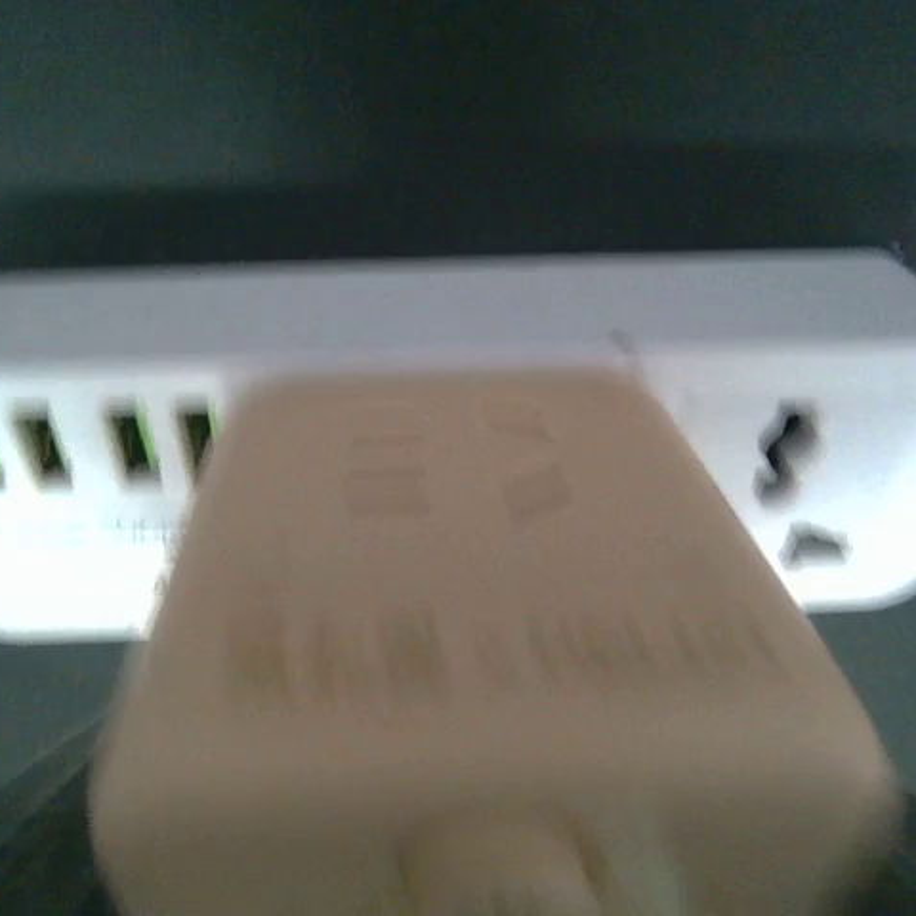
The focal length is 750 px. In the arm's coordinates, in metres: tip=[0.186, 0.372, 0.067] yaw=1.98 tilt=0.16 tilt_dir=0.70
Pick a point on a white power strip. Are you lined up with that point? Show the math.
White power strip: pixel (33, 434)
Spot straight below the gripper: (427, 465)
Error right in the image ≈ -0.053 m
Error up in the image ≈ 0.028 m
Image right, in the arm's axes = (cos(yaw), sin(yaw)) = (cos(1.98), sin(1.98)) = (-0.398, 0.917)
Image up, in the arm's axes = (-sin(yaw), cos(yaw)) = (-0.917, -0.398)
Move = error right × image right + error up × image up = -0.053 × (-0.398, 0.917) + 0.028 × (-0.917, -0.398) = (-0.005, -0.060) m
New position = tip + move = (0.186, 0.372) + (-0.005, -0.060) = (0.181, 0.312) m
Distance to move = √((-0.005)² + (-0.060)²) = 0.060 m
Lined up (within 0.02 m)? 0.060 ≥ 0.02, so no
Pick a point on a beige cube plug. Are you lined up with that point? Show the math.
Beige cube plug: pixel (478, 663)
Spot straight below the gripper: (427, 465)
Error right in the image ≈ 0.001 m
Error up in the image ≈ 0.041 m, ignoring height (the point only appears below the landing spot because of the viewpoint)
Image right, in the arm's axes = (cos(yaw), sin(yaw)) = (cos(1.98), sin(1.98)) = (-0.398, 0.917)
Image up, in the arm's axes = (-sin(yaw), cos(yaw)) = (-0.917, -0.398)
Move = error right × image right + error up × image up = 0.001 × (-0.398, 0.917) + 0.041 × (-0.917, -0.398) = (-0.038, -0.015) m
New position = tip + move = (0.186, 0.372) + (-0.038, -0.015) = (0.148, 0.357) m
Distance to move = √((-0.038)² + (-0.015)²) = 0.041 m
Lined up (within 0.02 m)? 0.041 ≥ 0.02, so no
